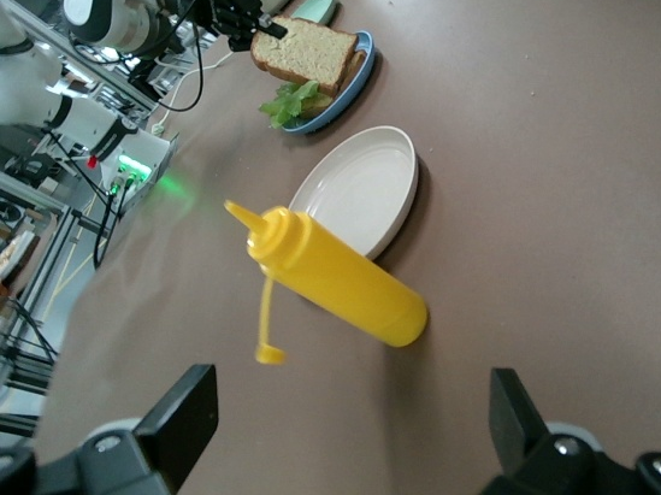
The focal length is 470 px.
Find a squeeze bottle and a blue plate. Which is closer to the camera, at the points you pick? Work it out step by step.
Squeeze bottle: at (297, 253), depth ≈ 28.9 cm
Blue plate: at (297, 127), depth ≈ 71.3 cm
Depths: 28.9 < 71.3
Answer: squeeze bottle
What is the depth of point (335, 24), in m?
0.936
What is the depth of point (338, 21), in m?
0.934
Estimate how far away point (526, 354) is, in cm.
29.6
